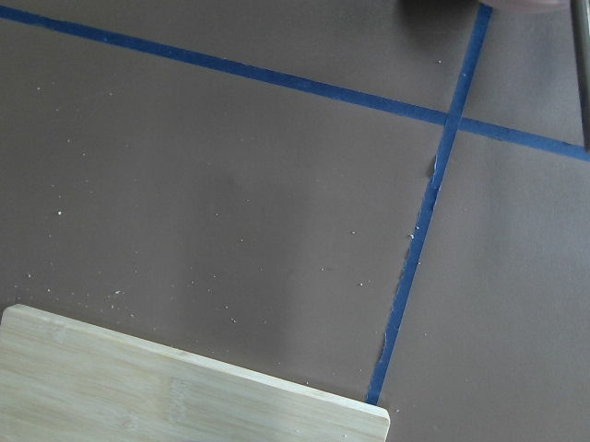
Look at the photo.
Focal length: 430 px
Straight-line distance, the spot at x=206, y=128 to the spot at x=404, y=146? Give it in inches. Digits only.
6.3

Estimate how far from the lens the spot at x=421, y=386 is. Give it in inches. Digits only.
13.8

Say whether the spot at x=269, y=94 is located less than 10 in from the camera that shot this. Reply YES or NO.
NO.

